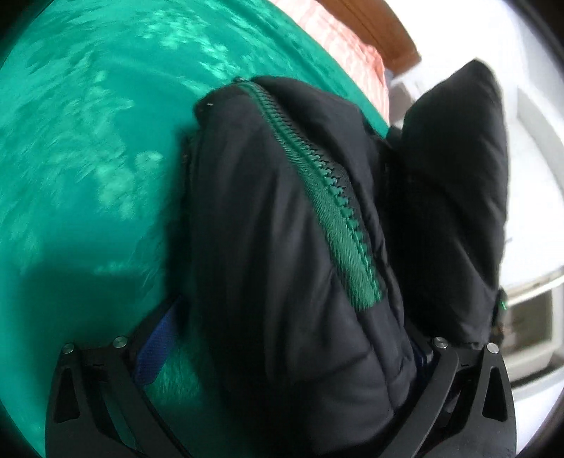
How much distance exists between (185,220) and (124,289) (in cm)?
4.8

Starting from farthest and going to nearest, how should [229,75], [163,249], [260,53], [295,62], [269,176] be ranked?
[295,62]
[260,53]
[229,75]
[163,249]
[269,176]

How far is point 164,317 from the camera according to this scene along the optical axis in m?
0.076

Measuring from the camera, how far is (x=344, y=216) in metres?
0.066

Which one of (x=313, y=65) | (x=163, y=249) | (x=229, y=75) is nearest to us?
(x=163, y=249)

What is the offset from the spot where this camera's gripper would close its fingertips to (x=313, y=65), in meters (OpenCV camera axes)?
(0.074, -0.400, 0.237)

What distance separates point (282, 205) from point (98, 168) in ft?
0.302

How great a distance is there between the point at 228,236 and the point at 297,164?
3.3cm

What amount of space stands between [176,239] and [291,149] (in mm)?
70

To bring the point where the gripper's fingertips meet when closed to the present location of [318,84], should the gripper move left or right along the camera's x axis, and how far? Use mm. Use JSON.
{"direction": "right", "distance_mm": 73}

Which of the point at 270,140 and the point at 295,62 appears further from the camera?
the point at 295,62

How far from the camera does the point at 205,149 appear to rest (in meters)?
0.078

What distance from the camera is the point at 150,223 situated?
0.300 ft

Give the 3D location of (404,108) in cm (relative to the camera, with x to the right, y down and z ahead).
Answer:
(103.8, -104.2, 137.1)

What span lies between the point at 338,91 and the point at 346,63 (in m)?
0.810

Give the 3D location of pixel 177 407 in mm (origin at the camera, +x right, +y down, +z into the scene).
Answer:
(-49, 83, 70)

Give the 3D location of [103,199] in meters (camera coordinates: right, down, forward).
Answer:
(-0.082, -0.016, 0.076)

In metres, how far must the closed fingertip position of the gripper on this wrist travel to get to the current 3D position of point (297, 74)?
0.335

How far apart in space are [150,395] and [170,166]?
0.387 ft

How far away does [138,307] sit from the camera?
3.05 inches

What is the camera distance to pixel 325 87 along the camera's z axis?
358 millimetres

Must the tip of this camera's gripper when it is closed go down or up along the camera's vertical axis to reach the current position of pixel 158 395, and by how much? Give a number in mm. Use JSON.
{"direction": "down", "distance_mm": 39}

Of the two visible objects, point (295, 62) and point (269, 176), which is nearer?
point (269, 176)

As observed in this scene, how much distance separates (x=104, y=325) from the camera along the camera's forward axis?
6.4 cm

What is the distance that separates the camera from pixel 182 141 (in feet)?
0.378

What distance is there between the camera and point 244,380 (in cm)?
6.6
